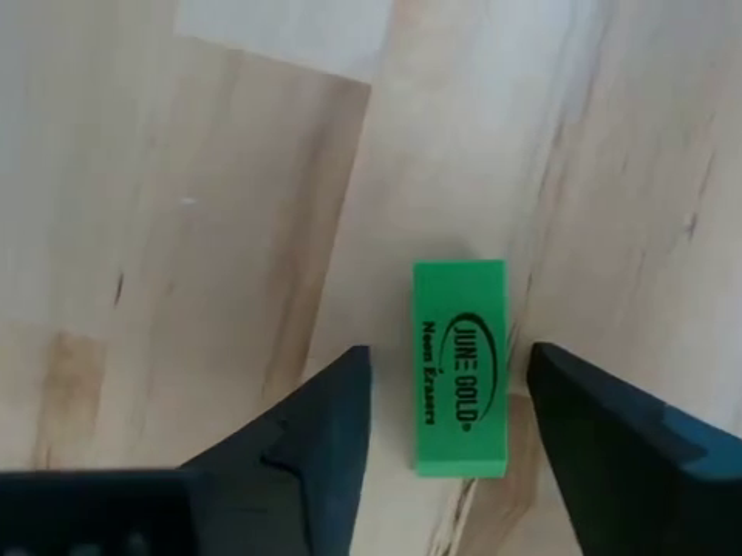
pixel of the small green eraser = (459, 366)
